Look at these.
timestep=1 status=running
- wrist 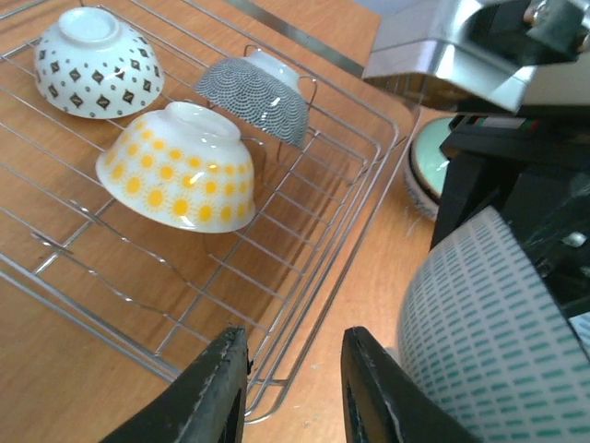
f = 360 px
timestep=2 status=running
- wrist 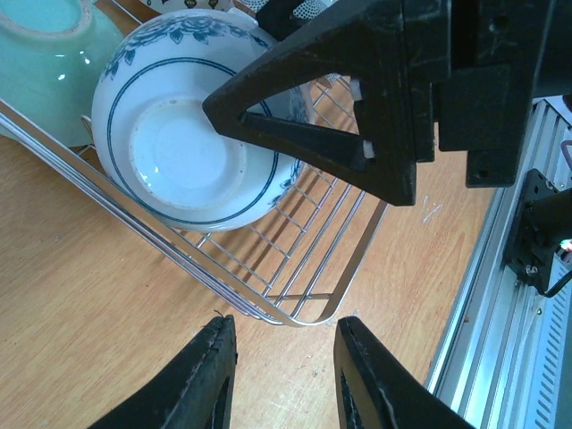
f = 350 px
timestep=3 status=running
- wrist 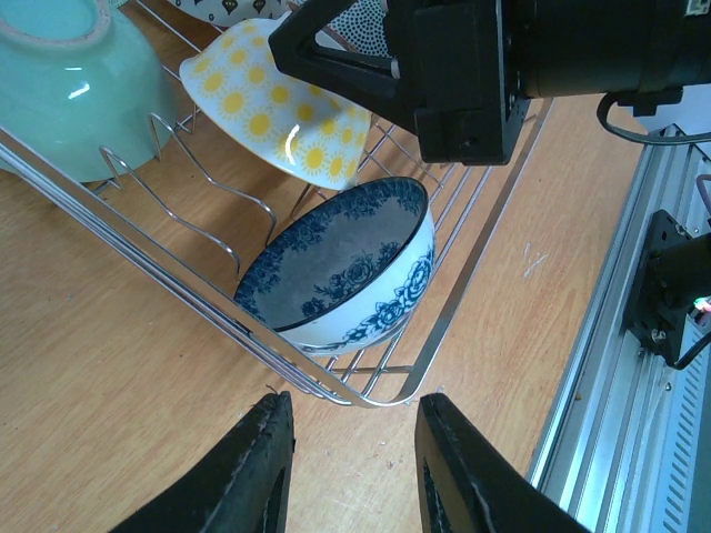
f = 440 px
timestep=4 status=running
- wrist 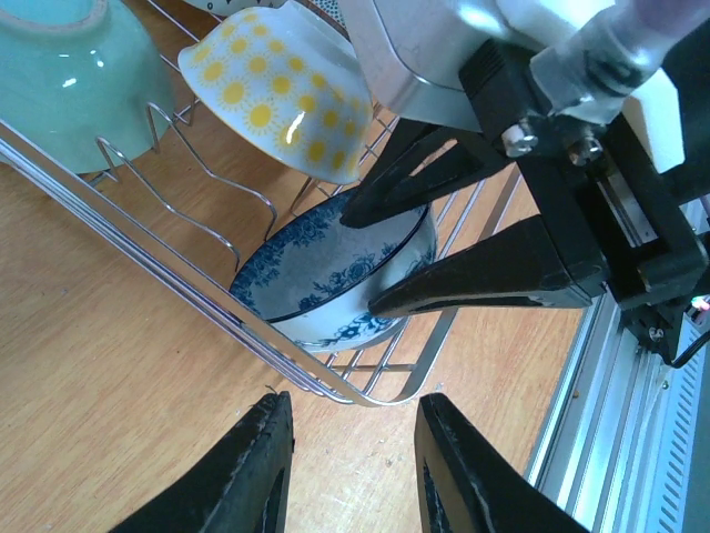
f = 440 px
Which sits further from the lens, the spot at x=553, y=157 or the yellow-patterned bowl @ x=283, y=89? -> the yellow-patterned bowl @ x=283, y=89
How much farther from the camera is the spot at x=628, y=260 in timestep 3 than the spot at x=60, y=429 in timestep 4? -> 26.5cm
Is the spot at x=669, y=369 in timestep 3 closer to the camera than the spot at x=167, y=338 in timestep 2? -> no
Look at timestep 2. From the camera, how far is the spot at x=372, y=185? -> about 11.7cm
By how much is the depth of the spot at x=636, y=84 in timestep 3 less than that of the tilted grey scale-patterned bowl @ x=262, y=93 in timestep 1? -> 16.8cm
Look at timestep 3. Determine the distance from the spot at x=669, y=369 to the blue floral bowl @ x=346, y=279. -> about 38.7cm
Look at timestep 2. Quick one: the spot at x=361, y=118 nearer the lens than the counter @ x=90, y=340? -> yes
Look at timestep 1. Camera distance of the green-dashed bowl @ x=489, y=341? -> about 7.6cm
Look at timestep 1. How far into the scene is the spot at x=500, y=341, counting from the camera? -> about 7.4cm
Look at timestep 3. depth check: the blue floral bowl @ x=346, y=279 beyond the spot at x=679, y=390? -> no
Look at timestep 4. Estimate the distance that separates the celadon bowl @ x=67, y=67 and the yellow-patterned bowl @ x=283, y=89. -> about 10.1cm
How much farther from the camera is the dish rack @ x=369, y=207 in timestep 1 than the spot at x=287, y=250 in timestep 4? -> 14.2cm
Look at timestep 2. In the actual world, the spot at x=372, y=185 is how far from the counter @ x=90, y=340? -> about 22.1cm
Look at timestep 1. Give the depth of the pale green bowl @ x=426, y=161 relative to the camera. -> about 37.0cm
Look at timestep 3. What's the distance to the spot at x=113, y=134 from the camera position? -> about 23.3cm
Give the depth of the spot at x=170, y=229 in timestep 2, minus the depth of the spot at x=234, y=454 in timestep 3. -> 11.0cm
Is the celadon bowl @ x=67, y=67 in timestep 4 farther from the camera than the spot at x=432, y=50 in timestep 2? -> yes
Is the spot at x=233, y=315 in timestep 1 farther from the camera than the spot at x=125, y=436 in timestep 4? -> yes
